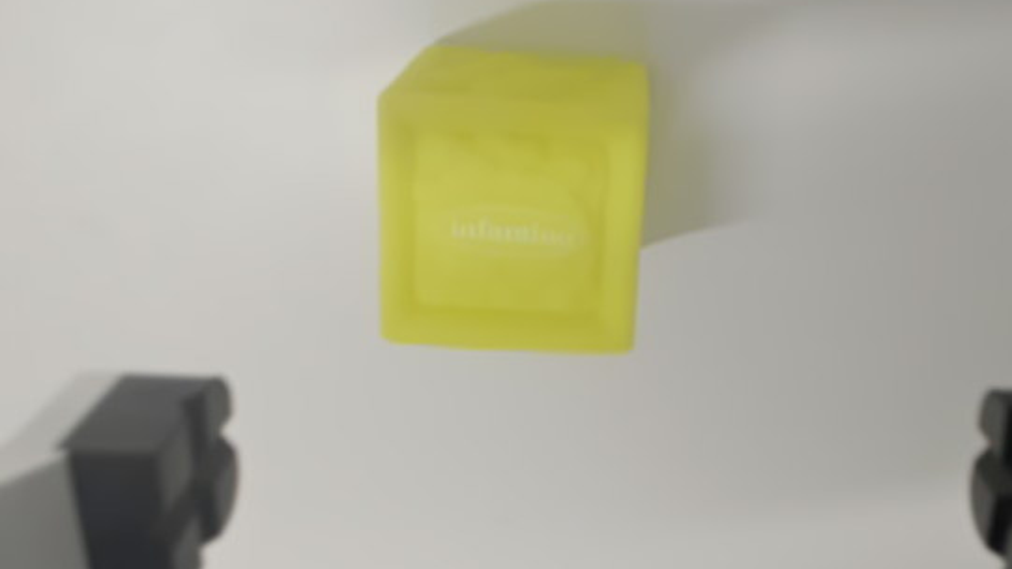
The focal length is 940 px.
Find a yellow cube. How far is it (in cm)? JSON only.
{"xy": [513, 154], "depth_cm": 19.2}
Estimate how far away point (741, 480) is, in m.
0.274
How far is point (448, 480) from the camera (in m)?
0.276
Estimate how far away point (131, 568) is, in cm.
9.0
